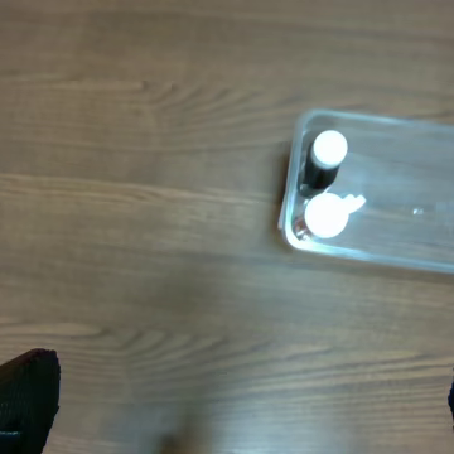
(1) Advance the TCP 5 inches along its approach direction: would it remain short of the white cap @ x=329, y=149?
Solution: yes
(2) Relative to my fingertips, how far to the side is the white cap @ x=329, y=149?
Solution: I'd say 2.6 inches right.
